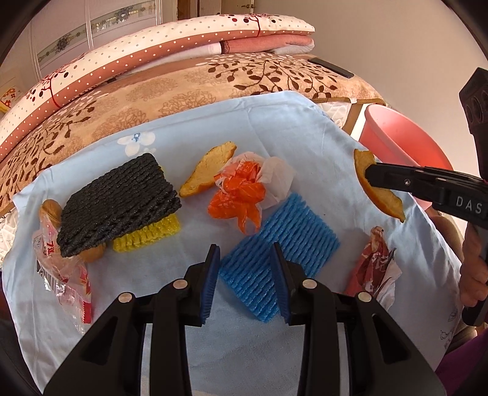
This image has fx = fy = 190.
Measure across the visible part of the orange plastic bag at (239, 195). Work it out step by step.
Physical size ≈ 3.4 cm
Endpoints: (217, 192), (263, 199)
Size in the image = √((263 − 217)² + (199 − 192)²) = 47 px
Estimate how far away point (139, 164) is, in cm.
14.1
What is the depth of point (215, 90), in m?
0.290
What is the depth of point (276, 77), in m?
0.334
